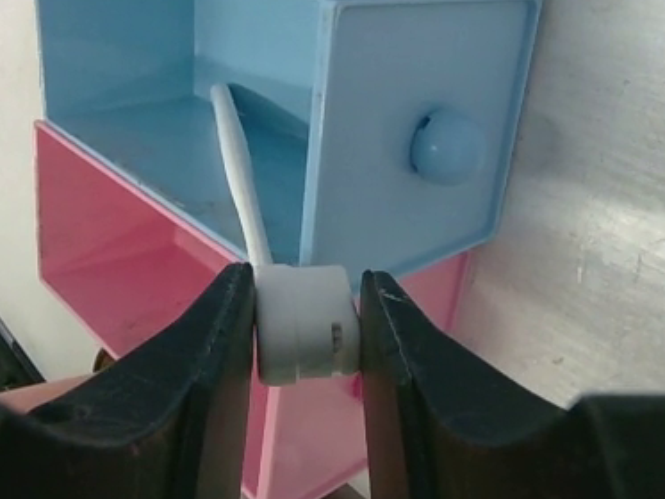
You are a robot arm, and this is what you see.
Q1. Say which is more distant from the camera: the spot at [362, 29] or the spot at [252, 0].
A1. spot at [252, 0]

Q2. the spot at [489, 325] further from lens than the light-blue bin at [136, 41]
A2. no

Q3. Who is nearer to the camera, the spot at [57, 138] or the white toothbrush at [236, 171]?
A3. white toothbrush at [236, 171]

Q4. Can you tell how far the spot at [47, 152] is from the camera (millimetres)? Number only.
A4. 282

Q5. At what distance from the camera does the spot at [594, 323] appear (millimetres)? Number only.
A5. 196

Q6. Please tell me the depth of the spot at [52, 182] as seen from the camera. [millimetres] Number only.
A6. 290

